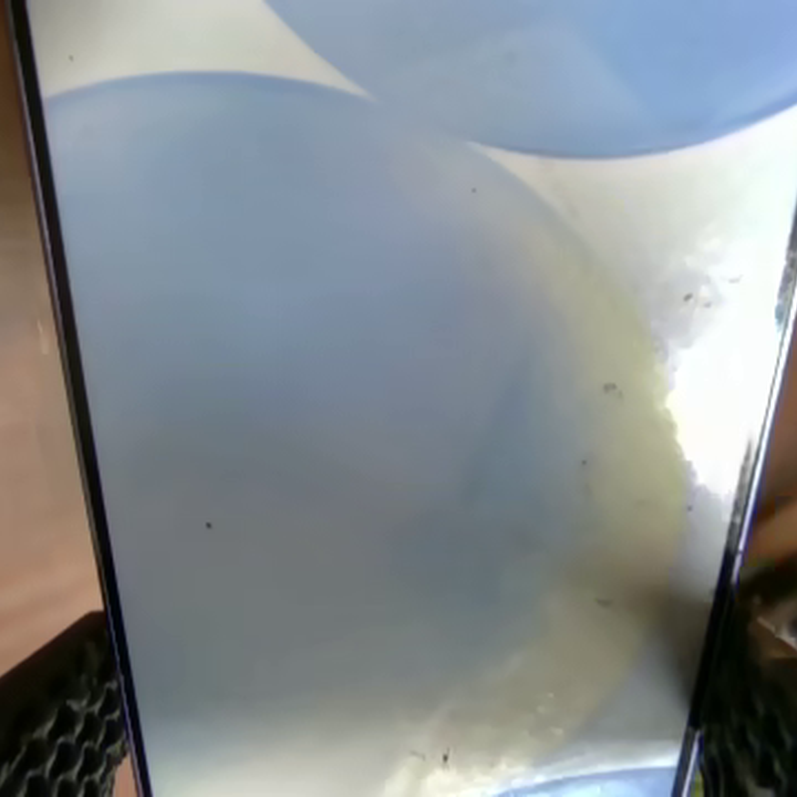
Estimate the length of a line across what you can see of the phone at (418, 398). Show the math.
Physical size ≈ 7.5 cm
Opposite edges: (71, 398), (773, 398)
Apparent size = 773 − 71 = 702 px
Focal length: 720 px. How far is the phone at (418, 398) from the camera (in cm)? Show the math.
Depth = focal length × physical size / apparent size = 720 × 7.5 / 702 = 7.7 cm
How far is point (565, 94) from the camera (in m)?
0.066
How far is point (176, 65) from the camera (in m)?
0.065
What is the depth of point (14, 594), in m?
0.210
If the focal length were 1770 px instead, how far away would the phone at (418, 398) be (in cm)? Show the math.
Depth = focal length × physical size / apparent size = 1770 × 7.5 / 702 = 18.9 cm
